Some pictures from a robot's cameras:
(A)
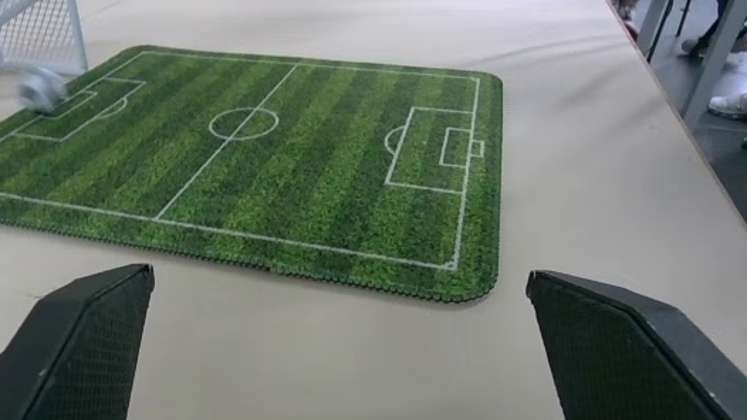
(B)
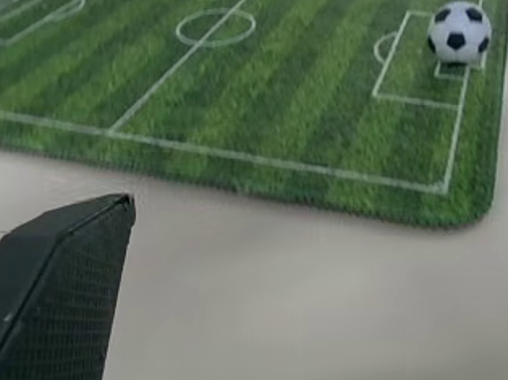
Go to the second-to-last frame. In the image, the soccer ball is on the left.
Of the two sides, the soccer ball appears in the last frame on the right.
